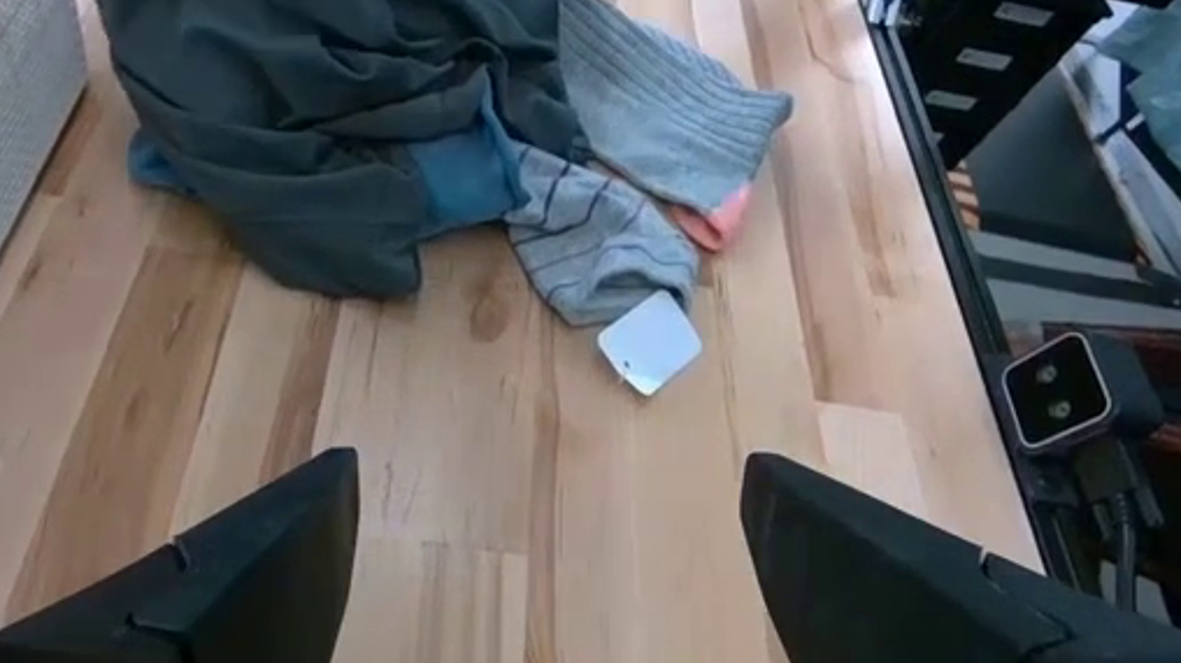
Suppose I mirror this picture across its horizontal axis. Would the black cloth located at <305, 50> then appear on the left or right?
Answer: left
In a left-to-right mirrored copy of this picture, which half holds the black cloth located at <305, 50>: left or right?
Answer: right
